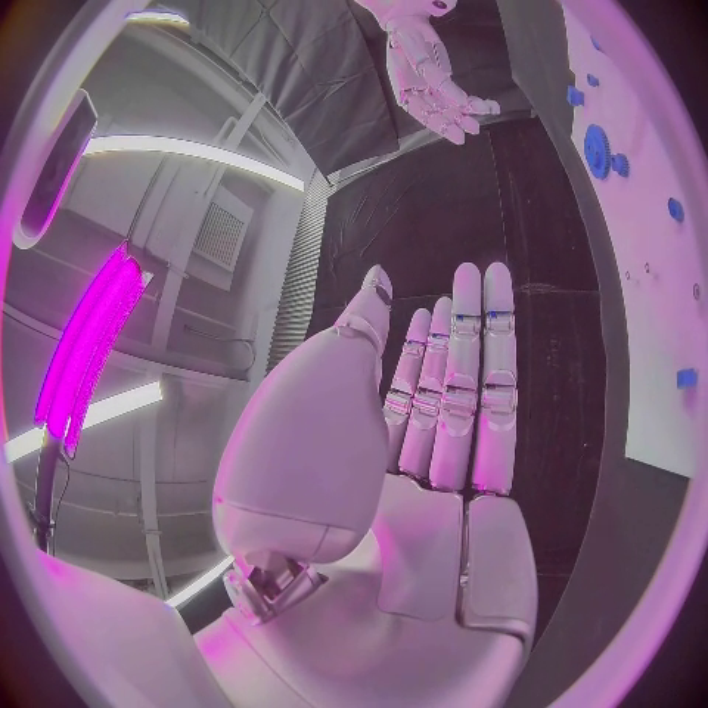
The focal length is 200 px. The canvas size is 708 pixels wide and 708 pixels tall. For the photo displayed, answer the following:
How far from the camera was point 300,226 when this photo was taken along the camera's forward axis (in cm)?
164.3

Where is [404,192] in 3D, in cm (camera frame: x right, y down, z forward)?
(24.7, -69.4, 91.2)

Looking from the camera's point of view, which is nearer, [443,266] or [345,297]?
[443,266]

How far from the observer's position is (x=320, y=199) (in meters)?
1.495

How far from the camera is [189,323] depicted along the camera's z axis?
1552 mm

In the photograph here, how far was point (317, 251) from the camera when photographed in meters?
1.372

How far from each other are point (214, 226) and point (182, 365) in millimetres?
1160

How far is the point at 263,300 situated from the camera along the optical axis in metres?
1.762

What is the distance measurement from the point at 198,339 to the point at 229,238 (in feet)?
3.010

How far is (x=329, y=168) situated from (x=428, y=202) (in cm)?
82.9

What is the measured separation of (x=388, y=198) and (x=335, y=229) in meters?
0.416

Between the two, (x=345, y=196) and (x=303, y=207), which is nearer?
(x=345, y=196)

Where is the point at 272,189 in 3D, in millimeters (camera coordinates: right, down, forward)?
(-1078, -1678, 2060)

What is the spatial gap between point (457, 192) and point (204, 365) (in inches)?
90.88

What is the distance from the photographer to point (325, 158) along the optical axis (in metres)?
1.137

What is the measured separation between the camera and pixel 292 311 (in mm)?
1446

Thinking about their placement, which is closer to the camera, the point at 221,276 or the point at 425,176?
the point at 425,176

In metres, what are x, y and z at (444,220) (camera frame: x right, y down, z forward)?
(0.377, -0.475, 0.752)

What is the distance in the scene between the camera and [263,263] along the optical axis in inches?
73.73

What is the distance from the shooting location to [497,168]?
0.592 metres

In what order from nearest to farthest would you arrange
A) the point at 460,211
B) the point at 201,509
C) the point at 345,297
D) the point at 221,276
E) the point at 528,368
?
the point at 528,368 → the point at 460,211 → the point at 345,297 → the point at 201,509 → the point at 221,276

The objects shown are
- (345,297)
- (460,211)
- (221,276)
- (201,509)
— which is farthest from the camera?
(221,276)

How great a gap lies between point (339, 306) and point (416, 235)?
50.1 centimetres
